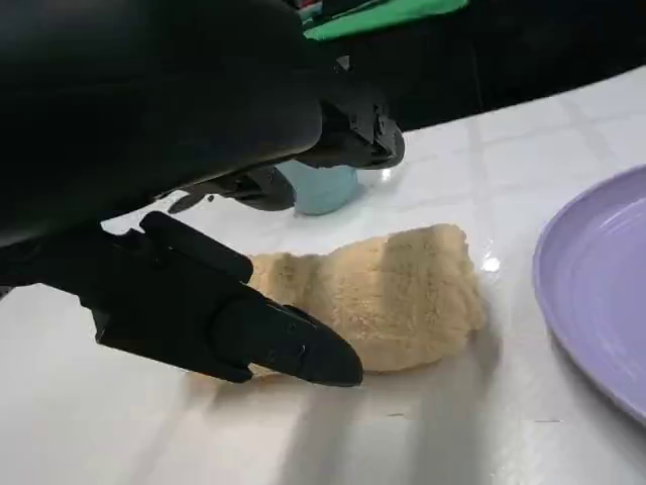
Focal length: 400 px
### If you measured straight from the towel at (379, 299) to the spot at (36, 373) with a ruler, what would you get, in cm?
approximately 31.8cm

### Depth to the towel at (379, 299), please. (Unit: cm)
approximately 17.7cm

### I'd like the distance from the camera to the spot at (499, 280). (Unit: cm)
approximately 22.5cm

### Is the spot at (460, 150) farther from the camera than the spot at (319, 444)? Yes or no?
yes

